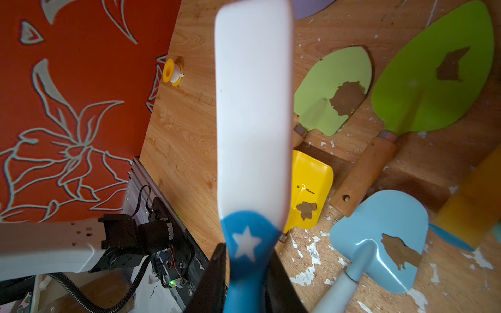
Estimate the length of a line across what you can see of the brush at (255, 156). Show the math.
True size ≈ 2.8 cm
Opposite edges: (217, 156), (291, 156)
Size in the image = 291 - 217 = 74 px
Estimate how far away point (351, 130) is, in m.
0.206
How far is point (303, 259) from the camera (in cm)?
22.8
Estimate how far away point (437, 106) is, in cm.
16.1
